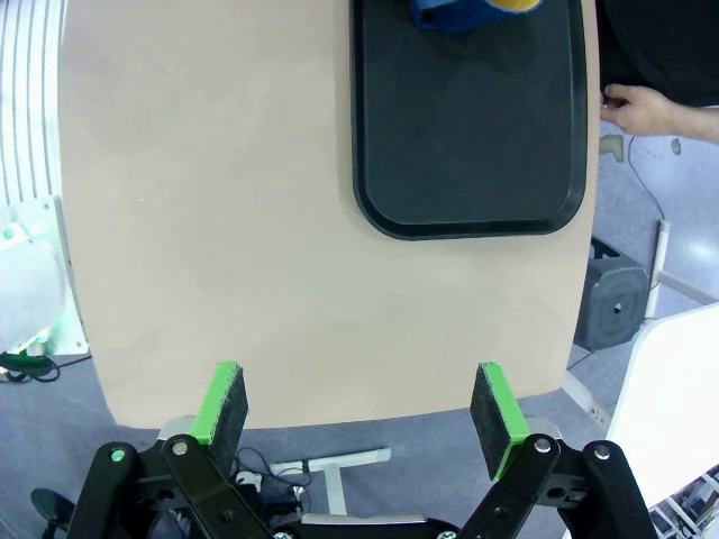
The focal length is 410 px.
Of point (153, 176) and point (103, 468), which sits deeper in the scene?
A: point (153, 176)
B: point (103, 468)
A
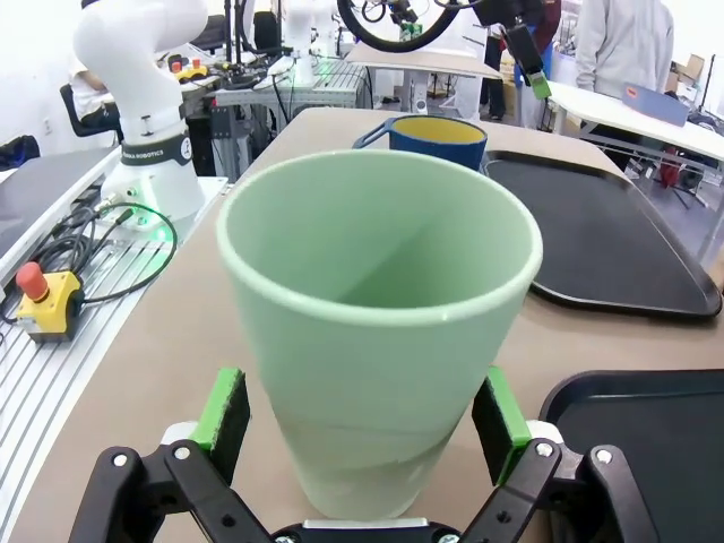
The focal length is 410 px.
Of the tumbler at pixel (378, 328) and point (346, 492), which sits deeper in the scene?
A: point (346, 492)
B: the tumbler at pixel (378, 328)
A
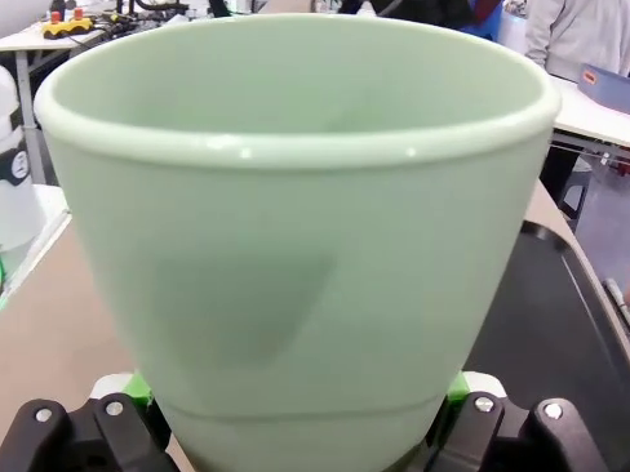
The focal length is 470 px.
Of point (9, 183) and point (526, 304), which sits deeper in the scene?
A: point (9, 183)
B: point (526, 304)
A
